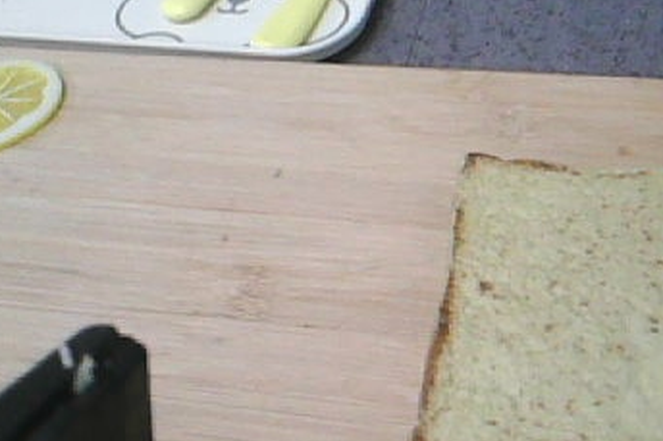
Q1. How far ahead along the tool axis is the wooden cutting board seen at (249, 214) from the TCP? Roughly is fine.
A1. 21 centimetres.

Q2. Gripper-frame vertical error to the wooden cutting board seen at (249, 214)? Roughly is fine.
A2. Go 8 centimetres down.

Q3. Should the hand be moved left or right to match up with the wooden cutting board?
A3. Easy: left.

